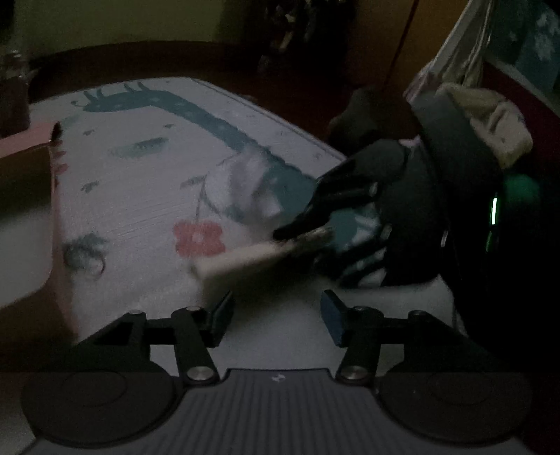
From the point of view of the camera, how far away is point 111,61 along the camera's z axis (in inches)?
37.65

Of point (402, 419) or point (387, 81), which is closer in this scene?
point (402, 419)

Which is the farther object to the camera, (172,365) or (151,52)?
(151,52)

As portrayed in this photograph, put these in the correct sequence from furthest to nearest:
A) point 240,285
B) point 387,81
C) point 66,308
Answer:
point 387,81
point 240,285
point 66,308

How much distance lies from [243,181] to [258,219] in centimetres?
8.0

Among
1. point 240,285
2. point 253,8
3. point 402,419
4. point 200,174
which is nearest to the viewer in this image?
point 402,419

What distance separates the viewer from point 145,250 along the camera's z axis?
23.2 cm

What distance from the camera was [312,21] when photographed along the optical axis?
945 mm

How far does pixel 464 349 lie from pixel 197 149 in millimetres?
422

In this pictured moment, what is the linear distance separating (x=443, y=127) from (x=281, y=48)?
1.323 m

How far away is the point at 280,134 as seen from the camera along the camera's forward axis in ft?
1.726

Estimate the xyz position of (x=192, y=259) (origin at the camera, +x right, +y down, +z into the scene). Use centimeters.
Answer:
(-8.2, 2.6, 24.2)

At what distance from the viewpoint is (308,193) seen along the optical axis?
1.249ft

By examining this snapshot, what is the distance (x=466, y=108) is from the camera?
0.624 m

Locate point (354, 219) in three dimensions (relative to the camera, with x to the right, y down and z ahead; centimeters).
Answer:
(10.9, -1.9, 36.3)

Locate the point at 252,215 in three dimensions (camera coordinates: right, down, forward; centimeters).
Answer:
(-3.1, -2.2, 31.2)

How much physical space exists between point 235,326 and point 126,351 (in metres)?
0.148

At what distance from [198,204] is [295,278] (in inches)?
5.65

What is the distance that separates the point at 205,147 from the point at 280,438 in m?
0.426

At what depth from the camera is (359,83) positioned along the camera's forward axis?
1054mm

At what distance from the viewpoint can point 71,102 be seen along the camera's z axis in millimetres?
456

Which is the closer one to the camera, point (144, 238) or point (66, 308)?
point (66, 308)

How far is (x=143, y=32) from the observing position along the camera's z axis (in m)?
1.002
